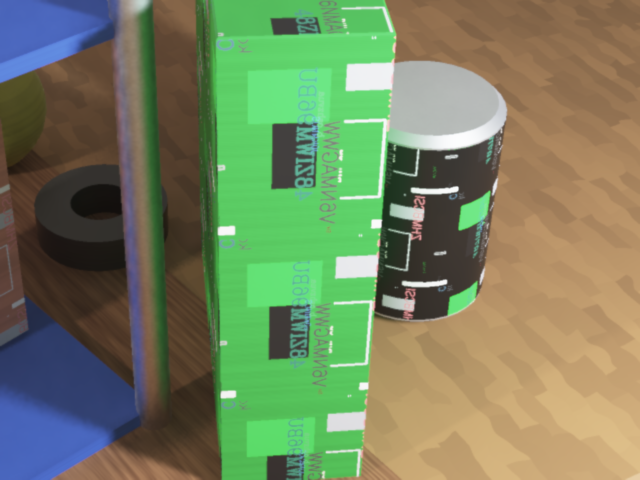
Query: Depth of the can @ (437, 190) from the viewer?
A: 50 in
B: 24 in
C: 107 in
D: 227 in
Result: B
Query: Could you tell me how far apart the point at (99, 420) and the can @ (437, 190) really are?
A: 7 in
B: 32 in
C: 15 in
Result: A
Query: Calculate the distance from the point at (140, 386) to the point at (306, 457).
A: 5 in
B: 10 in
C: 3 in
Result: C
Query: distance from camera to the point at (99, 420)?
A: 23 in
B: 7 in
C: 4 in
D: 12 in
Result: A
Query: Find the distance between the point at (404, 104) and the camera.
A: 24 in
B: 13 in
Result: A
